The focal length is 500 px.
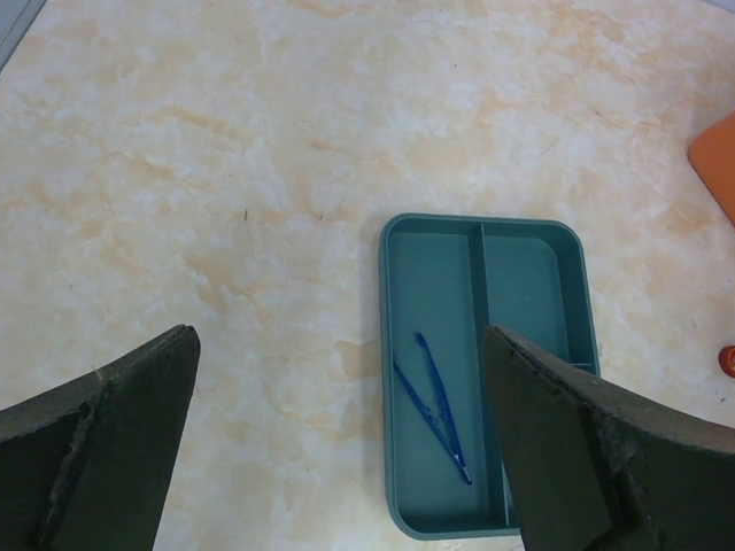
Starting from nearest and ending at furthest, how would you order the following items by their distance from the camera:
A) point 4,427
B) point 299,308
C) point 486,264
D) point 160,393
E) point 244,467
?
point 4,427
point 160,393
point 244,467
point 299,308
point 486,264

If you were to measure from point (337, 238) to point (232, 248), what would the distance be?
0.077 m

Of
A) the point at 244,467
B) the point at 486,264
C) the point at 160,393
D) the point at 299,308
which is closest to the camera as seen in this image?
the point at 160,393

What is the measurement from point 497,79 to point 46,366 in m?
0.419

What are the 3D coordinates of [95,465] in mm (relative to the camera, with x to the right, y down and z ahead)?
(-48, 34, 85)

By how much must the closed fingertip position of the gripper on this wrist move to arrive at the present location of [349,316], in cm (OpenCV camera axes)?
(-0.4, 1.0, 21.0)

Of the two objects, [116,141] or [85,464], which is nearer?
[85,464]

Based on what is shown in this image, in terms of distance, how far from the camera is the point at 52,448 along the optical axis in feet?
0.234

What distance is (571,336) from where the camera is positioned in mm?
384

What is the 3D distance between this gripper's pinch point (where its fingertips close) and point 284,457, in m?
0.209

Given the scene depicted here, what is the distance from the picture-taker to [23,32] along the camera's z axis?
1.194ft

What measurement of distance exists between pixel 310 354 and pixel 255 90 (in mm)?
214

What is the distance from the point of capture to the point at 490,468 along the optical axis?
349 mm

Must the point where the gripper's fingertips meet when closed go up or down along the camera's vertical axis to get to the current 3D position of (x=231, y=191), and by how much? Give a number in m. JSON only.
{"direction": "up", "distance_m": 0.082}

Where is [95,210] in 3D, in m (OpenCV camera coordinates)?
(-0.193, -0.046, 0.340)

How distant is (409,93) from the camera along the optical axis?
1.376 ft

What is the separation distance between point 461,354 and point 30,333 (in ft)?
0.972

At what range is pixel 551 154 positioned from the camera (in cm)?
43.2

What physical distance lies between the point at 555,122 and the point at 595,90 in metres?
0.058

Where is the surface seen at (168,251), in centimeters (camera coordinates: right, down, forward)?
(-14.2, -1.7, 34.4)

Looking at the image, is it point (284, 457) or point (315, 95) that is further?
point (315, 95)

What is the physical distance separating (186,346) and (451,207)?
11.72 inches

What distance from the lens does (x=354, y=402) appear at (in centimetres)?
34.4

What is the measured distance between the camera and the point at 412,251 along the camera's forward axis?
382mm

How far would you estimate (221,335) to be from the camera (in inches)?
13.26

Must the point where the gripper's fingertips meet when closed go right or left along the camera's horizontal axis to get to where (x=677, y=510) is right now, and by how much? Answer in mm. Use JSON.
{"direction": "right", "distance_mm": 49}

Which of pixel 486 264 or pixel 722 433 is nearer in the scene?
pixel 722 433
